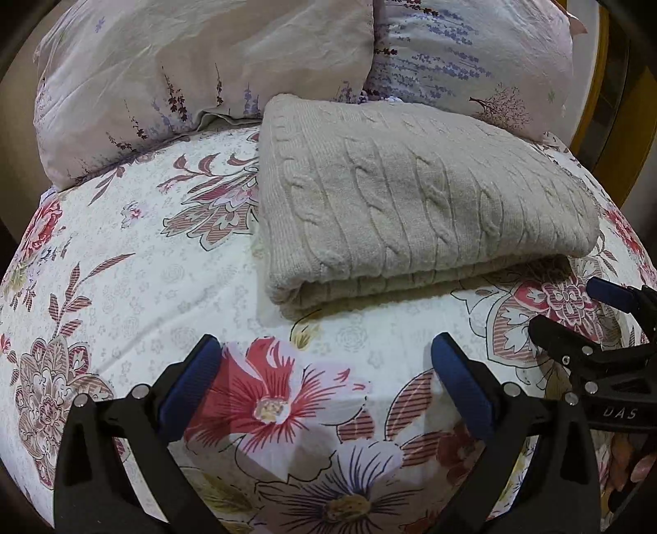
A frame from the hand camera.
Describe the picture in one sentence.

A folded beige cable-knit item lies on a floral bedsheet in front of two pillows, with black gripper jaws with blue pads at the edges of the view.

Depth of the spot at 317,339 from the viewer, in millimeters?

109mm

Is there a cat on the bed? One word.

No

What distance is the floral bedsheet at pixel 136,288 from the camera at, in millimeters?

113mm

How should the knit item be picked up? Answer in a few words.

Gently, supporting it from underneath.

